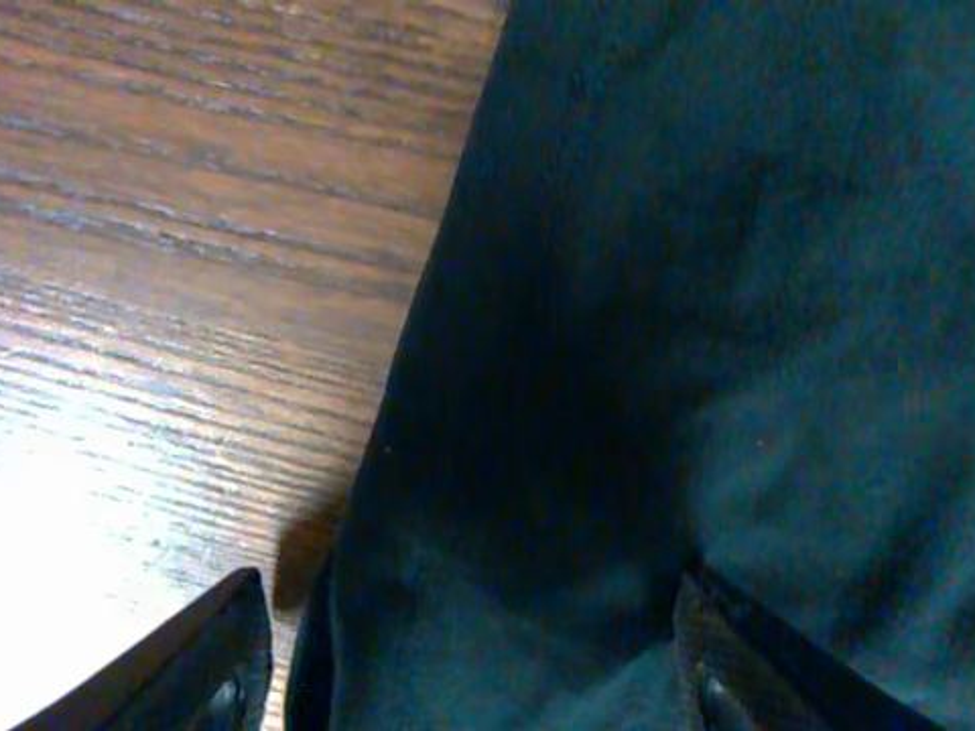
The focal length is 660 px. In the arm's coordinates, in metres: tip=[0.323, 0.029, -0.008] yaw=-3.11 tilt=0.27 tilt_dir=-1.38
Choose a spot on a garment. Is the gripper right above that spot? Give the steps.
Garment: pixel (756, 372)
Spot straight below the gripper: (470, 599)
Gap right in the image ≈ 0.038 m
Gap up in the image ≈ 0.035 m
Image right, in the arm's axes = (cos(yaw), sin(yaw)) = (cos(-3.11), sin(-3.11)) = (-1.000, -0.032)
Image up, in the arm's axes = (-sin(yaw), cos(yaw)) = (0.032, -1.000)
Move = gap right × image right + gap up × image up = 0.038 × (-1.000, -0.032) + 0.035 × (0.032, -1.000) = (-0.037, -0.036) m
Goal = tip + move = (0.323, 0.029) + (-0.037, -0.036) = (0.286, -0.007) m
Distance to move = √((-0.037)² + (-0.036)²) = 0.052 m
Lined up (within 0.02 m)? 0.052 ≥ 0.02, so no
